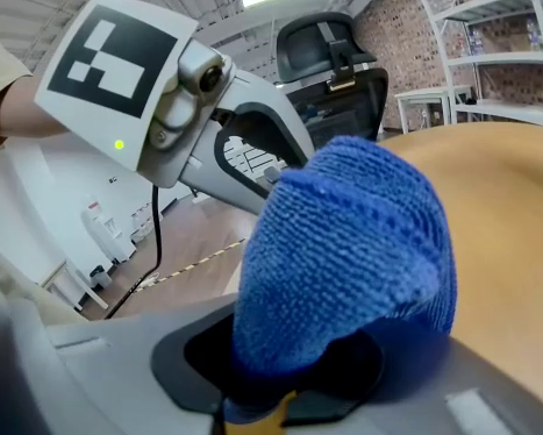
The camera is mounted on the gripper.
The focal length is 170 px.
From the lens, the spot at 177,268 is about 177 centimetres away.
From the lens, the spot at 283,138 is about 13 centimetres away.
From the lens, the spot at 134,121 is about 6 centimetres away.
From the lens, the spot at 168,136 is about 9 centimetres away.
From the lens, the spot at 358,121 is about 58 centimetres away.
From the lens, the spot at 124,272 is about 213 centimetres away.
